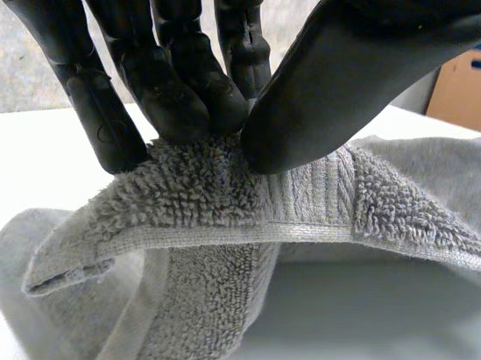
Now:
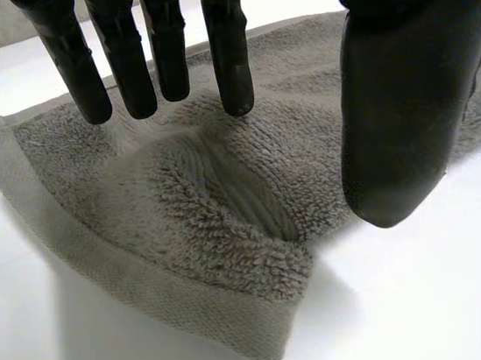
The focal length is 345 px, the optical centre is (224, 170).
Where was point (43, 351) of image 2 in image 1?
out of view
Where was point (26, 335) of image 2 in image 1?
out of view
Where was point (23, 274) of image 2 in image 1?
out of view
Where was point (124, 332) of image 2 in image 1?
out of view
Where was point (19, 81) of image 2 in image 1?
out of view
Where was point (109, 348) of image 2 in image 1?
out of view
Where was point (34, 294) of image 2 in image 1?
out of view
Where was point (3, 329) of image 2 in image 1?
out of view
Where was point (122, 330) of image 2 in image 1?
out of view
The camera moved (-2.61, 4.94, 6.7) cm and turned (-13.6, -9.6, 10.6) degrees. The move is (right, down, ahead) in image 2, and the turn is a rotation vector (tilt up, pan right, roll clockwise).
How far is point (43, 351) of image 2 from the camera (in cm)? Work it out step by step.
Match in image 1: out of view, so can't triangulate
Depth by eye ≈ 14.4 cm
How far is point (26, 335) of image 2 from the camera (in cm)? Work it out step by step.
Match in image 1: out of view, so can't triangulate
Depth by eye ≈ 15.0 cm
